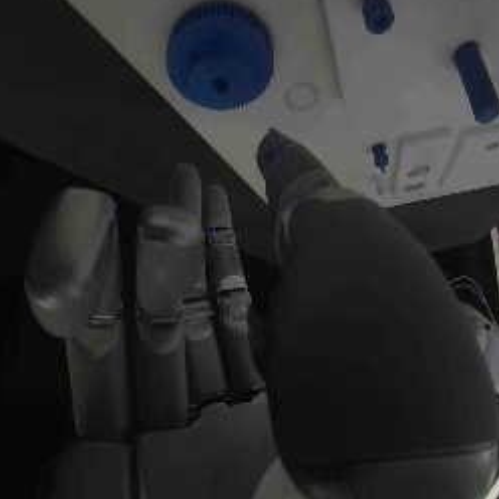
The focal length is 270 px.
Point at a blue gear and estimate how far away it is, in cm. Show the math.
Location: (220, 53)
Endpoints: (220, 1), (220, 109)
Size in pixels = 109 − 1 = 108 px
Real size ≈ 5.1 cm
Distance = focal length × real size ÷ size in pixels = 270 × 5.1 ÷ 108 = 12.8 cm
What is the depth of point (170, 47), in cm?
12.1
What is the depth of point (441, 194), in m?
0.348
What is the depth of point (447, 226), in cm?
50.7
